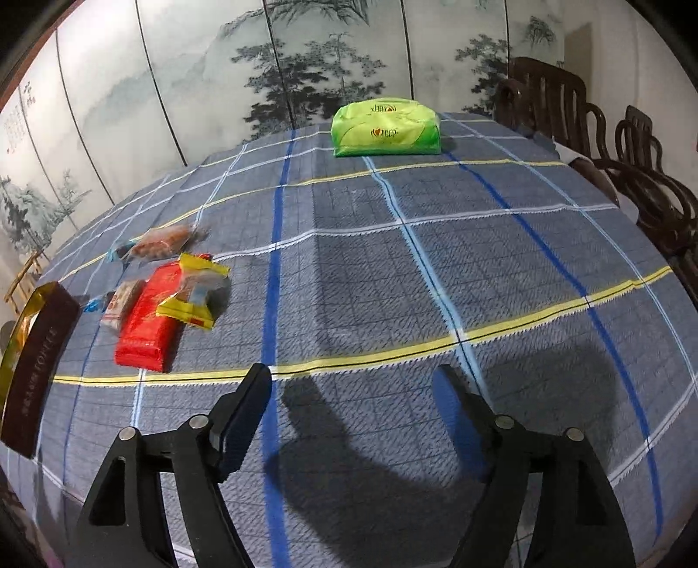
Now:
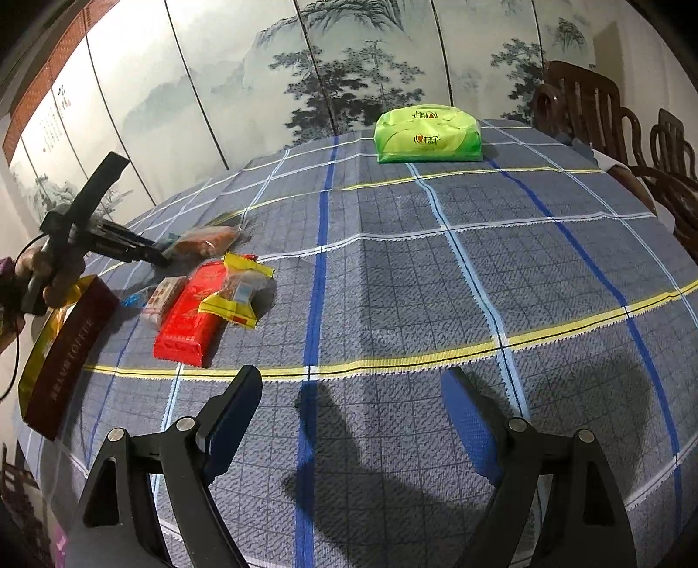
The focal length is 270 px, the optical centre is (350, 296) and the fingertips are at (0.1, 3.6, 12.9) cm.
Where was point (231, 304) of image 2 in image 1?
[188, 306]
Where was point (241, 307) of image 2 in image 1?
[198, 309]
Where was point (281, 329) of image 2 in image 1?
[238, 329]
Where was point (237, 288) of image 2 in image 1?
[193, 289]
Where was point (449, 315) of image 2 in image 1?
[405, 311]
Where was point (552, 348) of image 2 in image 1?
[511, 340]
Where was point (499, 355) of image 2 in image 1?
[457, 349]
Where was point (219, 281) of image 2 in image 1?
[175, 283]
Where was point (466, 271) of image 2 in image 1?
[422, 264]
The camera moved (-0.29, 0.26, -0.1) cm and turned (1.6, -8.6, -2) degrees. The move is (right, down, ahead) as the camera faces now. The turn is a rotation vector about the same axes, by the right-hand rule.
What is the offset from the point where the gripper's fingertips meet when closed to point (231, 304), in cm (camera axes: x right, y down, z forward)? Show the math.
In image 1: (188, 306)
Lens distortion: too large to triangulate
Depth ≈ 16.8 cm
Right of the camera ≈ -7.9 cm
Down from the camera ≈ 0.5 cm
Offset = (right, down, depth) − fingertips = (-7.9, 0.5, 16.8) − (0.1, 3.6, 12.9) = (-8.0, -3.1, 3.9) cm
Between the fingers? no
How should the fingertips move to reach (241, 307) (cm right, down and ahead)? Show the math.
In image 1: (198, 309)
Lens distortion: too large to triangulate
Depth ≈ 17.0 cm
Right of the camera ≈ -7.2 cm
Down from the camera ≈ 0.8 cm
Offset = (right, down, depth) − fingertips = (-7.2, 0.8, 17.0) − (0.1, 3.6, 12.9) = (-7.3, -2.8, 4.1) cm
Between the fingers? no
